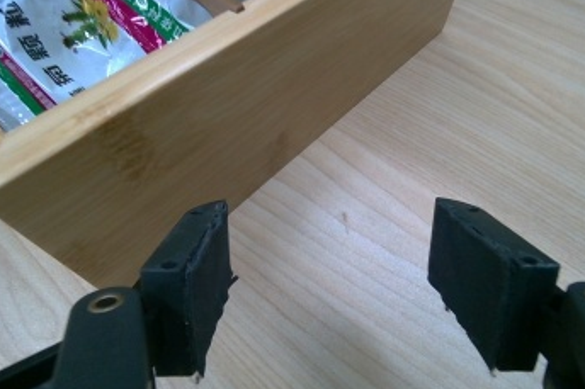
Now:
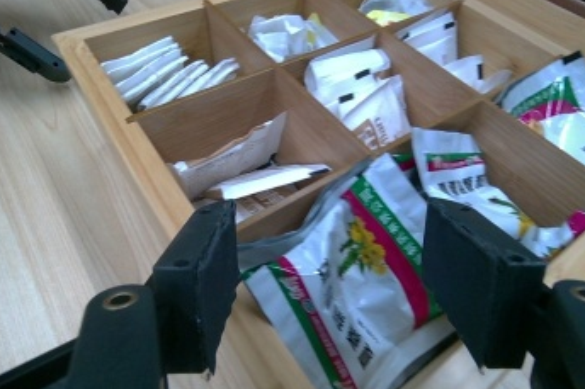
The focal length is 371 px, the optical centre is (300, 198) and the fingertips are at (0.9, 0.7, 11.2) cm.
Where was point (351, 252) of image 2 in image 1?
[85, 26]
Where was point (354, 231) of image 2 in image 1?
[85, 4]
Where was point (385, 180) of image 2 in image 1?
out of view
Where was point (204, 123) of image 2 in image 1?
out of view
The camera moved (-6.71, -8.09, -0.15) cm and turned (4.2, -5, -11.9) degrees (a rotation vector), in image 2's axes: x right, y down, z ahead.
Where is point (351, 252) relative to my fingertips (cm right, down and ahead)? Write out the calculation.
Match in image 1: (85, 26)
Lens distortion: small
Corrected for the turn = (85, 26) rotated by (-4.2, 5, 11.9) degrees = (166, 30)
Disparity in y = 30 - 252 = -222 px
Pixels from centre = 30 - 198 = -168 px
Depth = (focal length · move down - pixels from centre · move ahead) / disparity = (371 · (-8.09) - (-168) · (-0.15)) / (-222) = (-3001.39 - 25.2) / (-222) = -3026.59 / (-222) = 13.6 cm
Right of the camera = (x - centre x) · depth / focal length = (351 - 300) · 13.6 / 371 = 1.9 cm
Down from the camera = (y - centre y) · depth / focal length = (252 - 198) · 13.6 / 371 = 2.0 cm
Offset = (right, down, depth) - fingertips = (1.9, 2.0, 13.6) - (0.9, 0.7, 11.2) = (1.0, 1.3, 2.4) cm
Between the fingers? no
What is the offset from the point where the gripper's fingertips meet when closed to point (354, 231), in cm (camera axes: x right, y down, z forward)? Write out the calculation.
Match in image 1: (85, 4)
Lens distortion: small
Corrected for the turn = (85, 4) rotated by (-4.2, 5, 11.9) degrees = (171, 11)
Disparity in y = 11 - 231 = -220 px
Pixels from centre = 11 - 198 = -187 px
Depth = (focal length · move down - pixels from centre · move ahead) / disparity = (371 · (-8.09) - (-187) · (-0.15)) / (-220) = (-3001.39 - 28.05) / (-220) = -3029.44 / (-220) = 13.8 cm
Right of the camera = (x - centre x) · depth / focal length = (354 - 300) · 13.8 / 371 = 2.0 cm
Down from the camera = (y - centre y) · depth / focal length = (231 - 198) · 13.8 / 371 = 1.2 cm
Offset = (right, down, depth) - fingertips = (2.0, 1.2, 13.8) - (0.9, 0.7, 11.2) = (1.1, 0.5, 2.6) cm
Between the fingers? no
